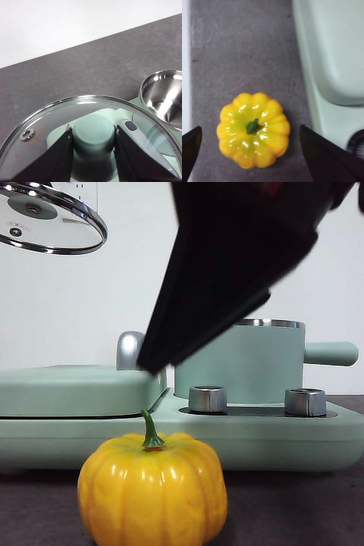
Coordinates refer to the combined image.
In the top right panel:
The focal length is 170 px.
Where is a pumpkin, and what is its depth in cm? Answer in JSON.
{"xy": [253, 129], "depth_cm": 16.5}
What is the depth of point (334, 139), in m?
0.16
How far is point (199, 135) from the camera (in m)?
0.12
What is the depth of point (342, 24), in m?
0.16
